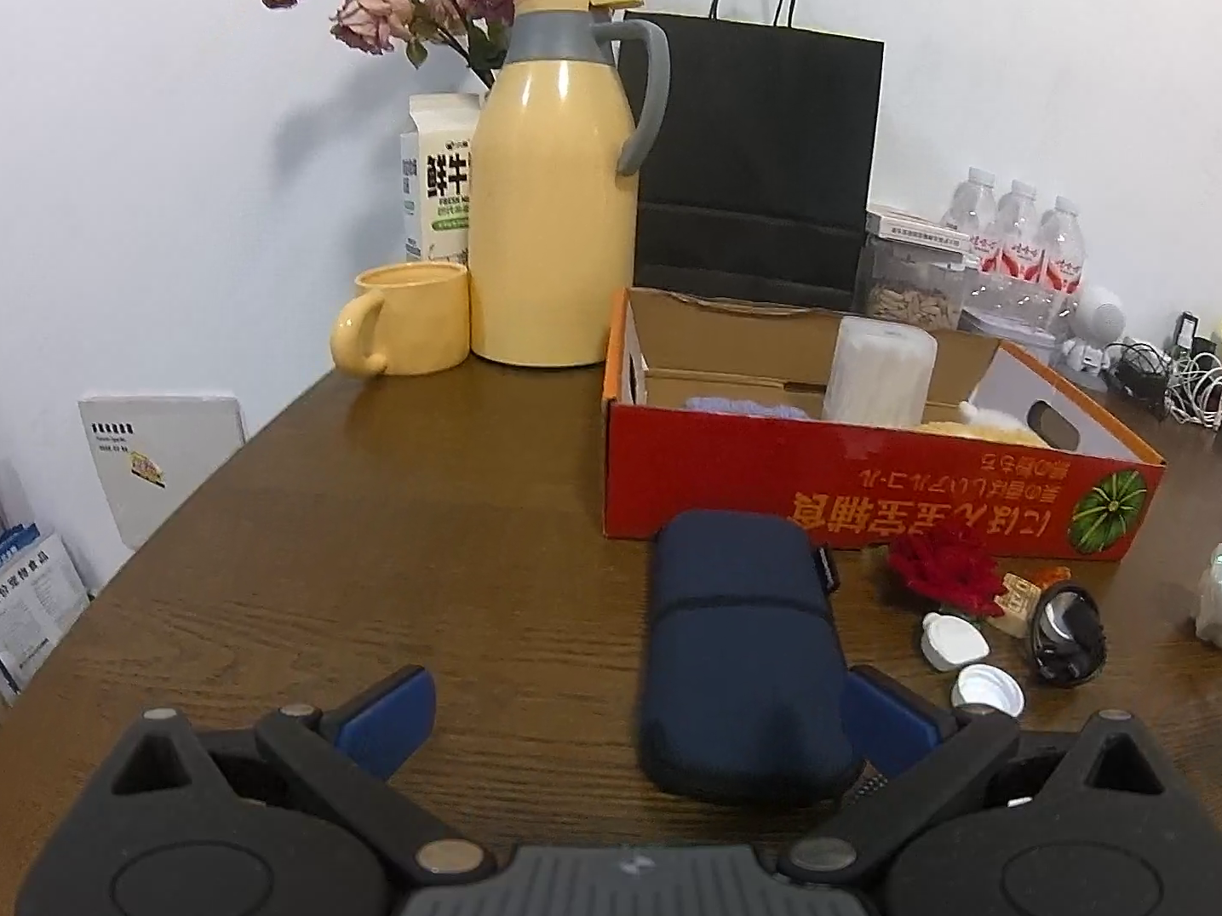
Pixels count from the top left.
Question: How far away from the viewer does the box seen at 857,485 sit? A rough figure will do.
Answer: 28 cm

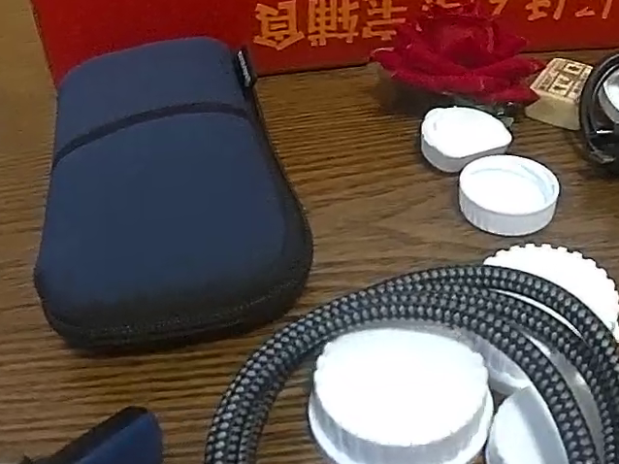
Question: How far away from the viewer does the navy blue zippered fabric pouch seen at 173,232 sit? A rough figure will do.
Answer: 17 cm

